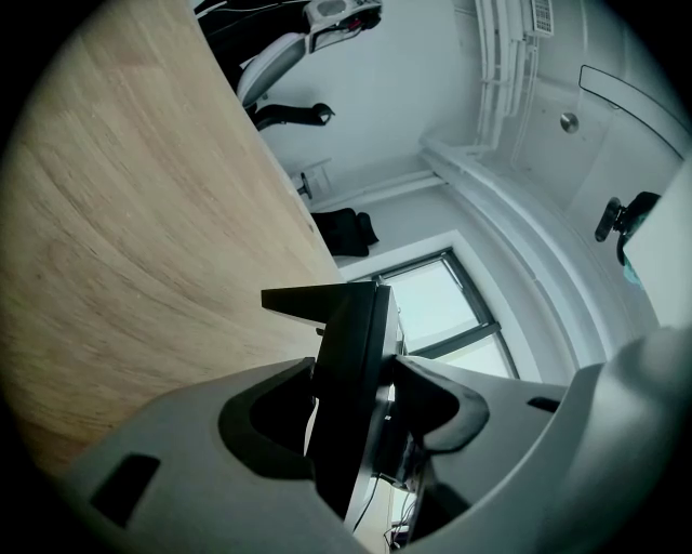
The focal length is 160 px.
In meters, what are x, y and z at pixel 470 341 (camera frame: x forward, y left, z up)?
(1.087, -0.962, -0.512)

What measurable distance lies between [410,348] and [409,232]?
1.061 metres

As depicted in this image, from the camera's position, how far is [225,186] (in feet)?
0.409

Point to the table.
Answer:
[130,215]

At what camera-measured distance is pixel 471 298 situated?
1.272m

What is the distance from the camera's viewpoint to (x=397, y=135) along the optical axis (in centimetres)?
143.7

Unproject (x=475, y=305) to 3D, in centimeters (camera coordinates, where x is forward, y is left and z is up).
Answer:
(123.3, -110.3, -25.0)

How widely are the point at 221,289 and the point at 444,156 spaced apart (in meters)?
1.990

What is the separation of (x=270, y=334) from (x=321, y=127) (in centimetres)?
188.8

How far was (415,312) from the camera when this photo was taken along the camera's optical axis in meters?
1.421

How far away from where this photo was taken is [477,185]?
1.170 meters

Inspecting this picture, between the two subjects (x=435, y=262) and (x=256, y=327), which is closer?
(x=256, y=327)

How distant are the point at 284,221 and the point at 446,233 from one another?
5.060ft

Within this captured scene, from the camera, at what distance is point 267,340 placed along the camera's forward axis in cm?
12.8

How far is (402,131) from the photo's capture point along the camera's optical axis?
139.9 cm

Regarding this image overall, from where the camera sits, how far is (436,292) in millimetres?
1446

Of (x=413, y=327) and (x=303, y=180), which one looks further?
(x=413, y=327)

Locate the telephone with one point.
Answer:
(351,368)

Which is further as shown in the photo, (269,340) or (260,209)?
(260,209)
